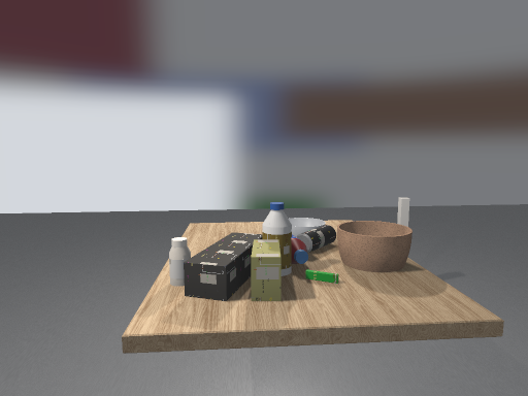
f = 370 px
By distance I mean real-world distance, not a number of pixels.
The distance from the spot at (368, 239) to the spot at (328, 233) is 0.212 m.
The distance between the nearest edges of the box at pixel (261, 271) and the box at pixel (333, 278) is 0.055 m.
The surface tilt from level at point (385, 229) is 87°.
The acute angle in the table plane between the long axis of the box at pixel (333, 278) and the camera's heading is 65°.
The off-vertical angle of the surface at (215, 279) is 0°.
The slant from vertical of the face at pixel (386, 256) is 9°.
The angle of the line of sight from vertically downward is 82°.
